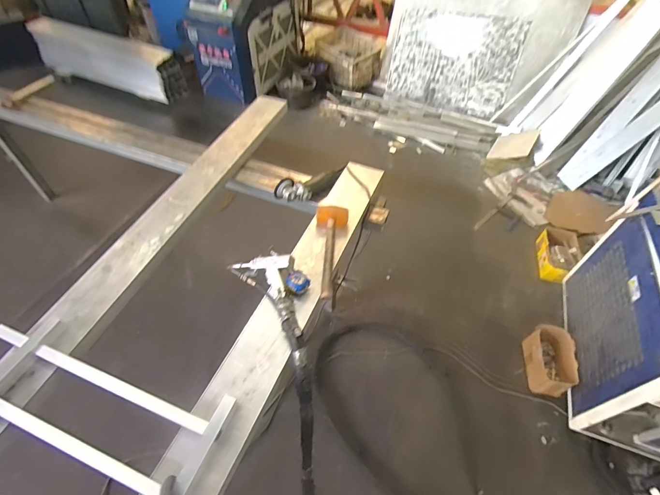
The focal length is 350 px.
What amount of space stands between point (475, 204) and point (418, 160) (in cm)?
51.2

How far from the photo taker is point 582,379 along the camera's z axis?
4.481 ft

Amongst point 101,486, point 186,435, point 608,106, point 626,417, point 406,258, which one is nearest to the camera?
point 186,435

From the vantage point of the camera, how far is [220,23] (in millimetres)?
2236

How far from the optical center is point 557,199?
7.146 ft

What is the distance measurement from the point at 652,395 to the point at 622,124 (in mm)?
1760

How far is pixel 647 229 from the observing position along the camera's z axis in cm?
122.8

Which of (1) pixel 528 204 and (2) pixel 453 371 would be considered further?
(1) pixel 528 204

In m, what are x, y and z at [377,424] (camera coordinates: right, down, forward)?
(0.192, 0.707, 1.419)

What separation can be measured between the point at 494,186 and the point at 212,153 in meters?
1.728

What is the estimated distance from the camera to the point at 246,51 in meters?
2.408

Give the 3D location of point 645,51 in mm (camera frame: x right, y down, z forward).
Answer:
(1717, -1067, 1930)

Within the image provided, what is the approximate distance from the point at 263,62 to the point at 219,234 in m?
1.470

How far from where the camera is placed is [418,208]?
2.136m

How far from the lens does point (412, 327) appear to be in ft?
5.500

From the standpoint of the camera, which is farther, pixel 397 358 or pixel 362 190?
pixel 397 358

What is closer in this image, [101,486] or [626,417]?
[101,486]

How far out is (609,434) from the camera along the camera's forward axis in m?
1.323

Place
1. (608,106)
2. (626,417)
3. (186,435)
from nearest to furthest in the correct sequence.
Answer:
(186,435), (626,417), (608,106)

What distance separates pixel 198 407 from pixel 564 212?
220.4 centimetres

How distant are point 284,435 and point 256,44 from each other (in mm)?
2387

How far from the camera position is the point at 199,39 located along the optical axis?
92.18 inches

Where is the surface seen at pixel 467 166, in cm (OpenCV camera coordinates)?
(92.5, -54.5, 238.8)
